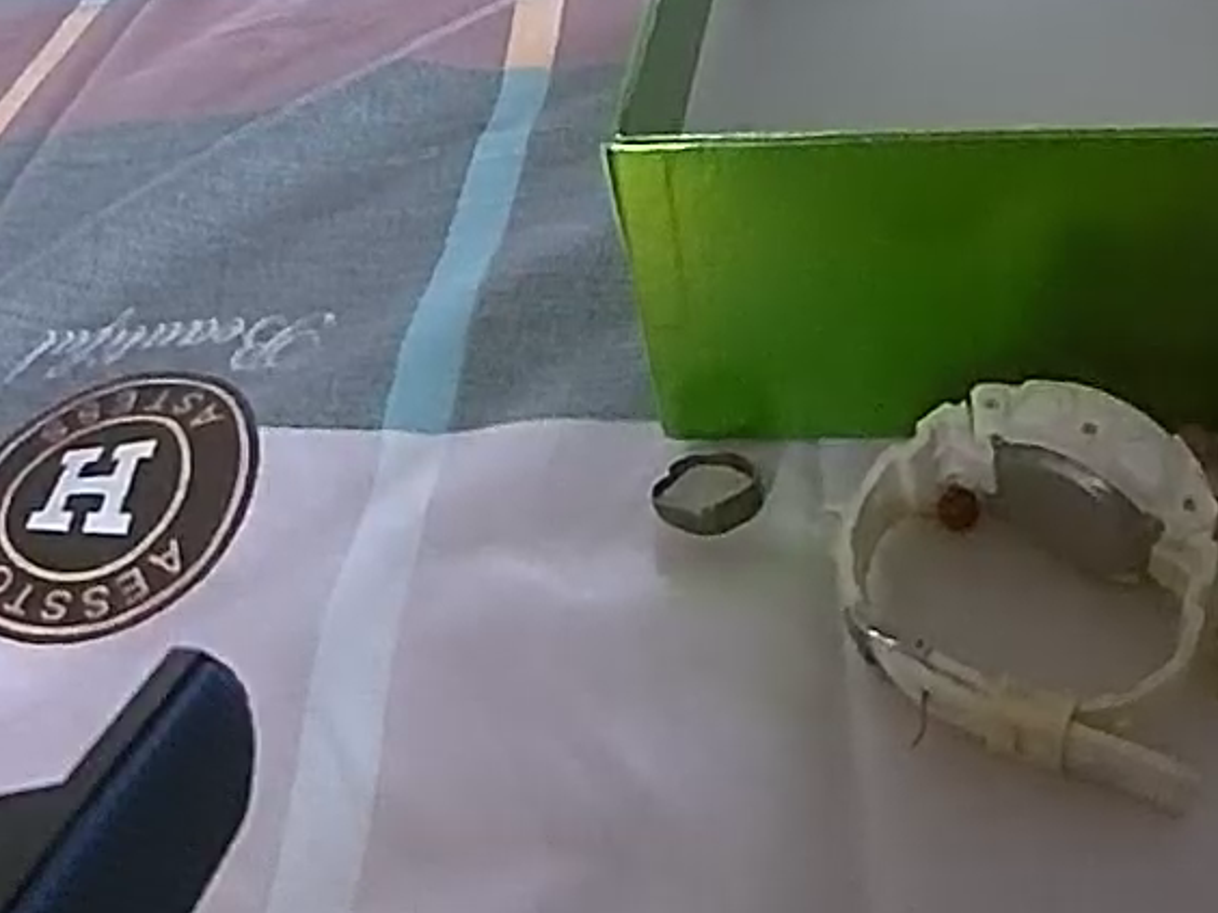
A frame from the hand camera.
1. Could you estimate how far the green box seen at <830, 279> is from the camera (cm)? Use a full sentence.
In camera coordinates, the green box seen at <830, 279> has a depth of 23.9 cm.
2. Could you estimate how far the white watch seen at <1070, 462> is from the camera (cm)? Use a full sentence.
In camera coordinates, the white watch seen at <1070, 462> has a depth of 21.6 cm.
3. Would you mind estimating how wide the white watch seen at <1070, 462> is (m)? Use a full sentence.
Width-wise, the white watch seen at <1070, 462> comes in at 0.067 m.
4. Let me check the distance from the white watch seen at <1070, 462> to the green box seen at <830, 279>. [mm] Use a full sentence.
The direct distance between the white watch seen at <1070, 462> and the green box seen at <830, 279> works out to 55 mm.
